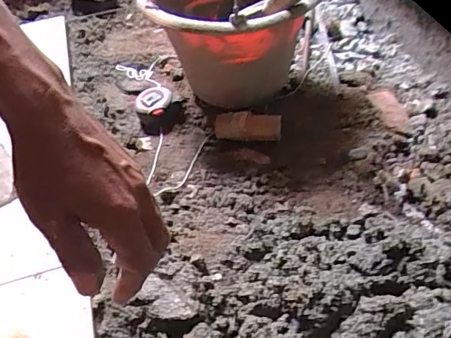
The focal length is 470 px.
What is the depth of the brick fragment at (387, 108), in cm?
67.9
